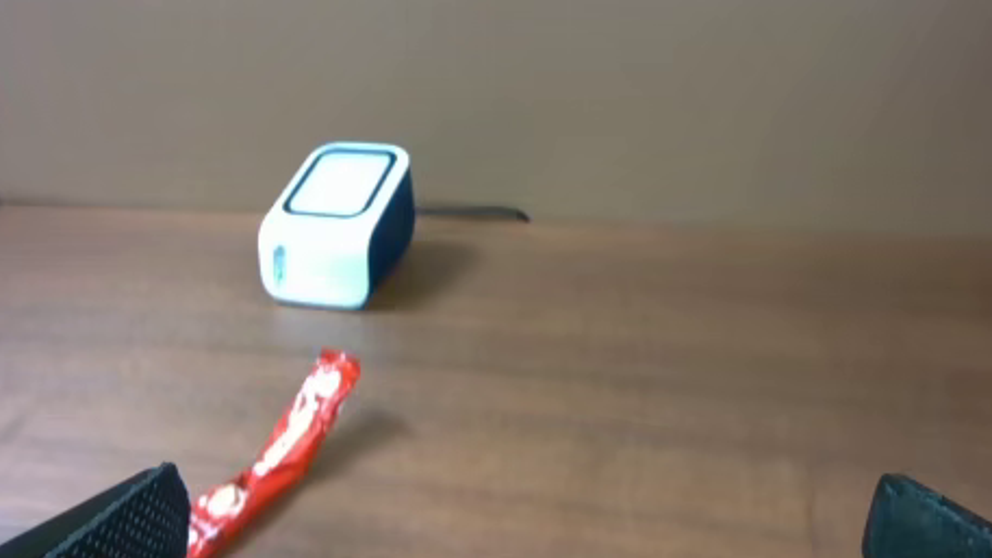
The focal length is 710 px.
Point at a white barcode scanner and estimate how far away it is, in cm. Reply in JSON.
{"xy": [339, 220], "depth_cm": 50.4}
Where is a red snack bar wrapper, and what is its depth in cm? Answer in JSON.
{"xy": [233, 502], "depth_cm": 32.7}
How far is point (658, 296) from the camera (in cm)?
51.3
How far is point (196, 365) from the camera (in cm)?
45.7
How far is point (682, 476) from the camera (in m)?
0.350
